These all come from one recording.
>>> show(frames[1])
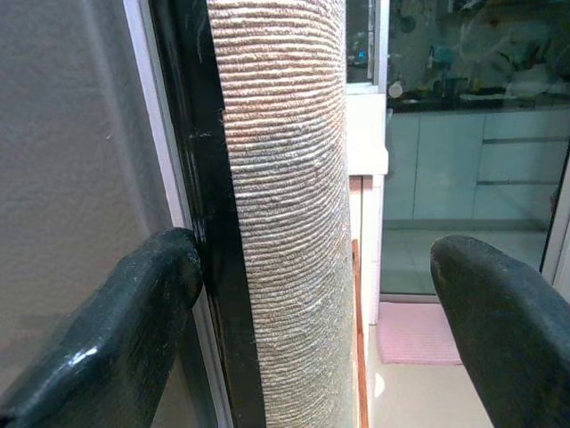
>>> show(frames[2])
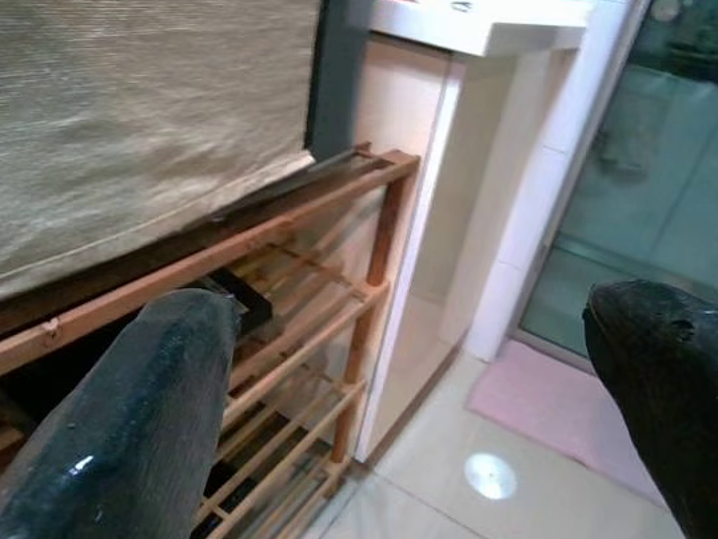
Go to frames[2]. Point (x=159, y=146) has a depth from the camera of 0.32 m.
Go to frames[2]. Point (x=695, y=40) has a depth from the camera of 1.01 m.
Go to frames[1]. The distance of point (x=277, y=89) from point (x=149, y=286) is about 0.05 m.
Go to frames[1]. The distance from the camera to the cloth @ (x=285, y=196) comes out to 0.09 m.
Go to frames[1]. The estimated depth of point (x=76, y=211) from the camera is 0.10 m.
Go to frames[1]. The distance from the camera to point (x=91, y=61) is 0.09 m.
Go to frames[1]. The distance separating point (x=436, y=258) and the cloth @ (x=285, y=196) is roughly 0.05 m.
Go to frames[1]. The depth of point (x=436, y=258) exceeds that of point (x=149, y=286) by 0.03 m.
